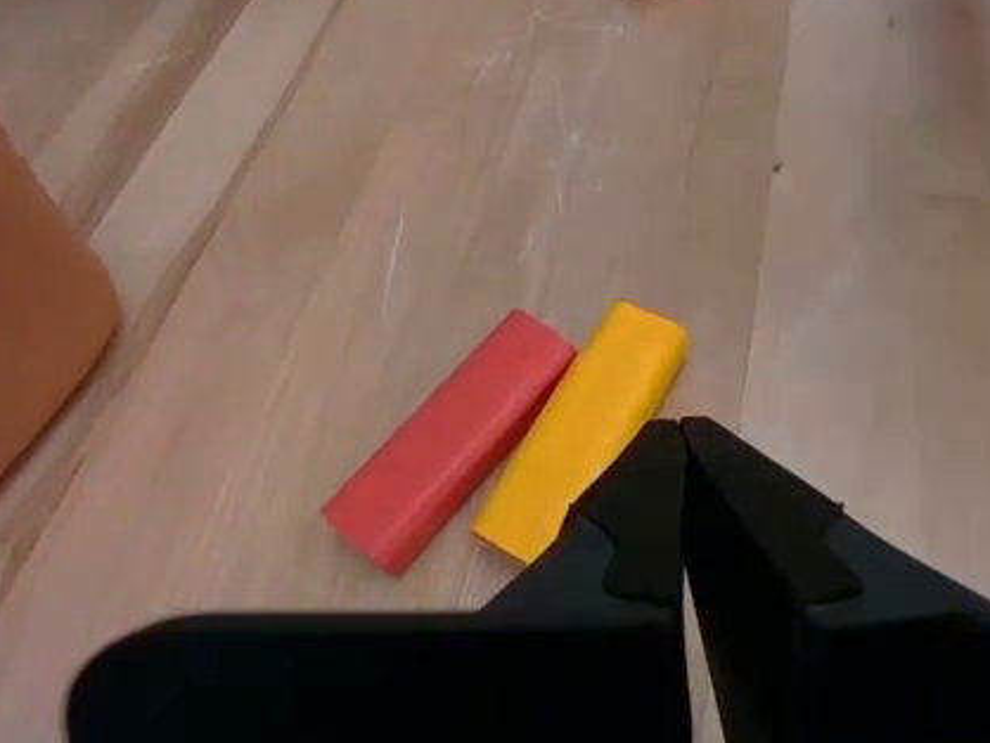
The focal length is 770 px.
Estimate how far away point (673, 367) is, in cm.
20.9
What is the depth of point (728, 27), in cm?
29.5
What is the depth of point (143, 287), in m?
0.255
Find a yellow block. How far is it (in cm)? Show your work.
Position in the image: (609, 391)
Edge pixels: (505, 550), (660, 318)
Apparent span = √((660 - 505)² + (550 - 318)²) = 279 px
Actual span ≈ 7.3 cm
Depth = focal length · actual span / apparent span = 770 · 7.3 / 279 = 20.1 cm
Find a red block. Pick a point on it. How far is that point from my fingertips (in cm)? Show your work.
Where the fingertips would meet: pixel (679, 449), depth ≈ 10.9 cm
Red block: pixel (420, 474), depth ≈ 19.5 cm
Forward = object depth - fingertip depth = 19.5 - 10.9 = 8.6 cm
Right of the fingertips ≈ -5.8 cm
Down from the fingertips ≈ 2.1 cm
Total distance = √(forward² + right² + down²) = √(8.6² + (-5.8)² + 2.1²) = 10.6 cm
